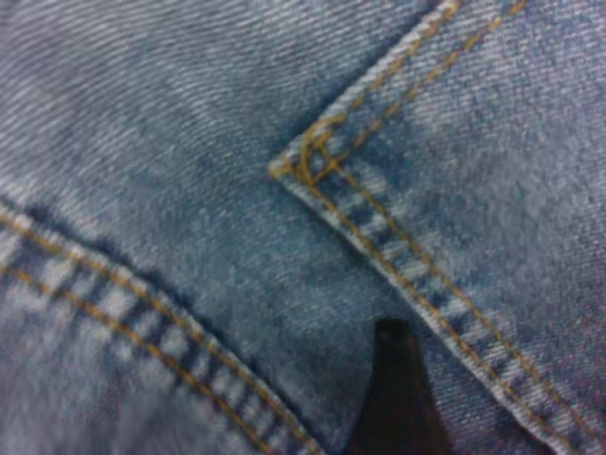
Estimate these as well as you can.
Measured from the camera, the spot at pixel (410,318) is 12.5 cm away.
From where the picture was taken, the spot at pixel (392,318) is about 12.5 cm away.
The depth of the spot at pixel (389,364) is 10.4 cm.
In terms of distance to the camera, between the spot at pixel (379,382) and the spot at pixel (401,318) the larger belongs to the spot at pixel (401,318).
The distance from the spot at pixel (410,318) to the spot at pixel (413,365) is 2.1 cm.
